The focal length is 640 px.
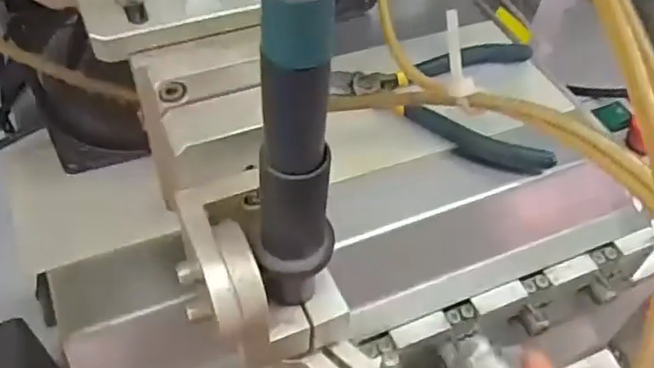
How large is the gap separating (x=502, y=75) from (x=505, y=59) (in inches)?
0.42

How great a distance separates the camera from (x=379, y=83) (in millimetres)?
354

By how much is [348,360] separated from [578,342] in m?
0.337

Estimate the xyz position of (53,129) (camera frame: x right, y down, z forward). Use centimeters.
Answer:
(-12.3, -2.4, 28.7)

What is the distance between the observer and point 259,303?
16.2 cm

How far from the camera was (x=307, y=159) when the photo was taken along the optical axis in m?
0.141

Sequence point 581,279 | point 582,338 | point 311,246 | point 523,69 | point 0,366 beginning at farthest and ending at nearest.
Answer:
point 582,338 > point 523,69 > point 581,279 > point 0,366 > point 311,246

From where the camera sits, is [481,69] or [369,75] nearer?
[369,75]

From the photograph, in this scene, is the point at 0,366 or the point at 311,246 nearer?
the point at 311,246

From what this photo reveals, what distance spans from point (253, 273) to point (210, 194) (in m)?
0.027

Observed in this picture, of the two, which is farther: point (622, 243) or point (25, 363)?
point (622, 243)

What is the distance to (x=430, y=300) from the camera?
308 mm

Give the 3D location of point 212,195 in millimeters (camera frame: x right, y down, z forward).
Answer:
(-31, 3, 173)

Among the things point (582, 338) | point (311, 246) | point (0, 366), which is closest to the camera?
point (311, 246)

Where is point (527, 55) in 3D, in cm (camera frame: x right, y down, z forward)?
(12.1, -7.7, 38.6)

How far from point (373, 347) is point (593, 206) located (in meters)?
0.151

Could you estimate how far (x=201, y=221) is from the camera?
6.56 inches

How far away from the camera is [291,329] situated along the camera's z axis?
0.591ft

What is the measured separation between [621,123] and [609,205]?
0.180 m

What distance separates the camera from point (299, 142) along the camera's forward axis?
138 millimetres

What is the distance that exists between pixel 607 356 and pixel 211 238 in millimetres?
414

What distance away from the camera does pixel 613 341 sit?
49.3 cm

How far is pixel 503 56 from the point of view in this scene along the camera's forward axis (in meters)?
0.390
